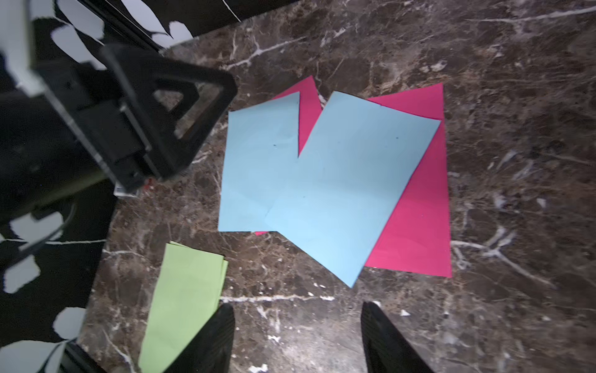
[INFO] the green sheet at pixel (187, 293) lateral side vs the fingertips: left
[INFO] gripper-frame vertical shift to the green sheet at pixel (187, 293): down: 0.21 meters
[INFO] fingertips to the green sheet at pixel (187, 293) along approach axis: 0.18 meters
